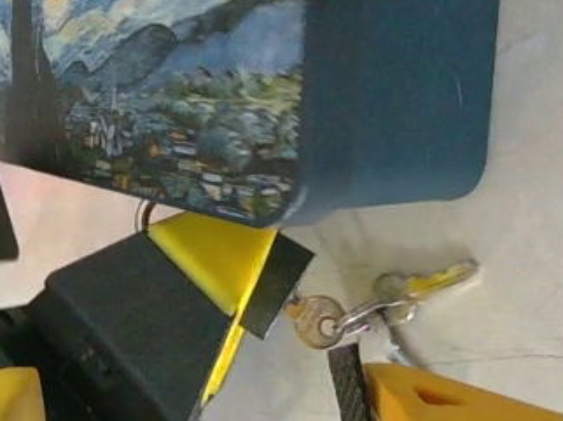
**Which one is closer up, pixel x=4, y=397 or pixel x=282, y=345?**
pixel x=4, y=397

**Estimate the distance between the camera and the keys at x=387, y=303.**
approximately 22.8 cm

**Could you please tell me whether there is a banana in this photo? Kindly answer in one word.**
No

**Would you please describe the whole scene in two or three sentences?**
A dark blue object decorated with a swirling painted landscape sits on a pale surface. Nearby are a black and yellow item and some keys on a ring. Yellow-orange parts show at the lower edges of the view.

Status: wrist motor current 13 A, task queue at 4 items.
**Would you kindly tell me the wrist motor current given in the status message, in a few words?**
13 A

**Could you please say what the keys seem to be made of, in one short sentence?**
They seem to be made of metal.

